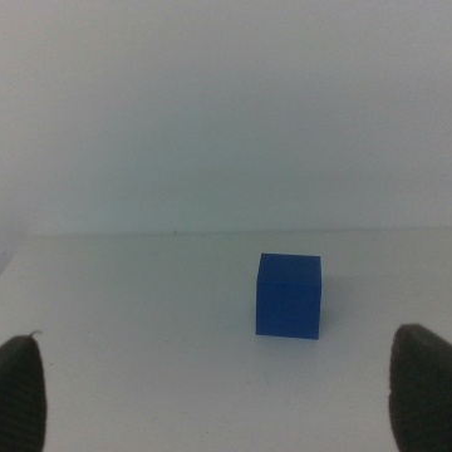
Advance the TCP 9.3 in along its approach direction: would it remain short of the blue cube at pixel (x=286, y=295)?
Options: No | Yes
Yes
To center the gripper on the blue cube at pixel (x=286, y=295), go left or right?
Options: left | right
right
